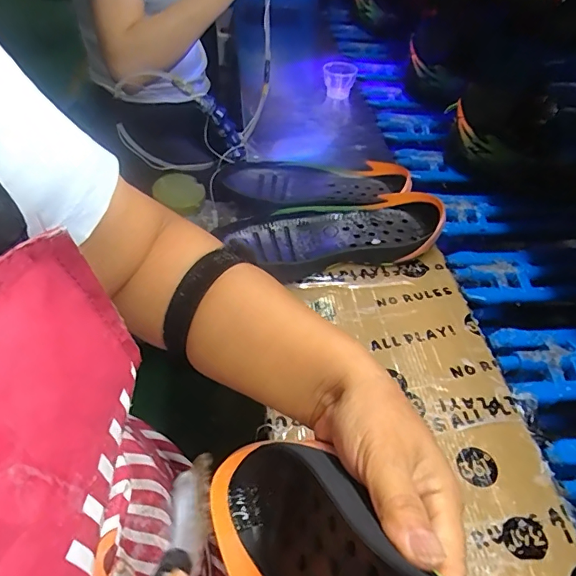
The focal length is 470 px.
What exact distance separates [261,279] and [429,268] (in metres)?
0.335

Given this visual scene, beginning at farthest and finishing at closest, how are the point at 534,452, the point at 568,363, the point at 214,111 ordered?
the point at 214,111 → the point at 568,363 → the point at 534,452

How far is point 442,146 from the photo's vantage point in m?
0.880

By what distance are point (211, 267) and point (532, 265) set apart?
0.523 m

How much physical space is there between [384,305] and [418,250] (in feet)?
0.311

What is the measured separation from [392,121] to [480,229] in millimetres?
350

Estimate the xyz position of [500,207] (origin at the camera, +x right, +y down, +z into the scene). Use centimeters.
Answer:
(34.3, -12.9, 76.2)

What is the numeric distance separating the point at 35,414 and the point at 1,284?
0.048 m

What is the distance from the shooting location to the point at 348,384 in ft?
0.842

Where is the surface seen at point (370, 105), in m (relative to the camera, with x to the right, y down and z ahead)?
(0.180, -0.398, 1.030)

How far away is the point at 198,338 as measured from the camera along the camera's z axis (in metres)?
0.302

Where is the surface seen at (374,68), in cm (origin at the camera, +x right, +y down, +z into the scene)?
(20.8, -52.9, 113.9)

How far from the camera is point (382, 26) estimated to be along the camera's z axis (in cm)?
125.4

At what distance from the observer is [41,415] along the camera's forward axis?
0.568 feet

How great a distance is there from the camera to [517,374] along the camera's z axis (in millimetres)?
541

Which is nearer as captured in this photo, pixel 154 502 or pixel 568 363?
pixel 154 502

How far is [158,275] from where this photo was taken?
31.4cm

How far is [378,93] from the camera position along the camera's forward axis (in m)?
1.078

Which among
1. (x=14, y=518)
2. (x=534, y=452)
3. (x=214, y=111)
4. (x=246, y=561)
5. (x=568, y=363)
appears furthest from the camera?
(x=214, y=111)

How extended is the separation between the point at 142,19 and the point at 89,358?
0.765 m

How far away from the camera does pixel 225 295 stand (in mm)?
299

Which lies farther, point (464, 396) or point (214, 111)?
point (214, 111)

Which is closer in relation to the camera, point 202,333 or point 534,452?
point 202,333
